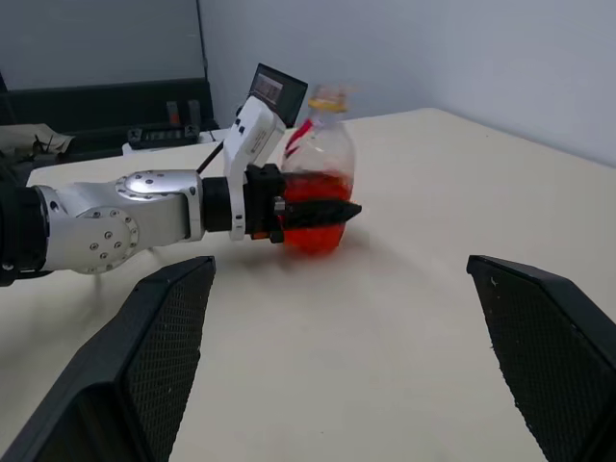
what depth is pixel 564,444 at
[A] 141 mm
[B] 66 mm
[B] 66 mm
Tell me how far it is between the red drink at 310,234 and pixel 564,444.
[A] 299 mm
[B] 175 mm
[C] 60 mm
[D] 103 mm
[A] 299 mm
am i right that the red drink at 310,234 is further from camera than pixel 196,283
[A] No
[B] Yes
[B] Yes
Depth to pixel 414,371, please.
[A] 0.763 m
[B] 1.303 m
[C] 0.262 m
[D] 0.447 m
[C] 0.262 m
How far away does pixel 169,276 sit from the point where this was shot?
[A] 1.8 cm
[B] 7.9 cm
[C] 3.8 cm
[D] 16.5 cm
[B] 7.9 cm
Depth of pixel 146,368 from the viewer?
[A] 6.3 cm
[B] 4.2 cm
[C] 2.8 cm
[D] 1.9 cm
[A] 6.3 cm
